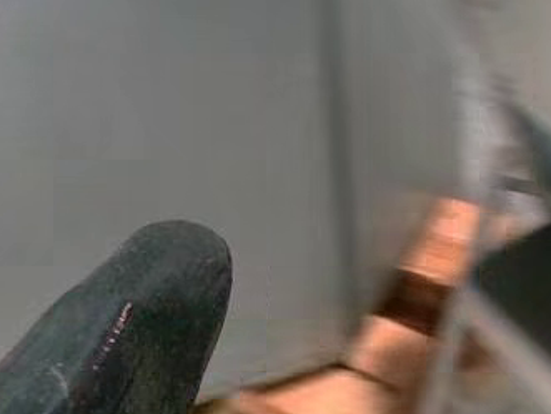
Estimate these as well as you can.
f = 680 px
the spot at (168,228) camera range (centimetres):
9.7
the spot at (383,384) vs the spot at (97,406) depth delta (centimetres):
76.4
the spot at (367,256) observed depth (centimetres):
81.2
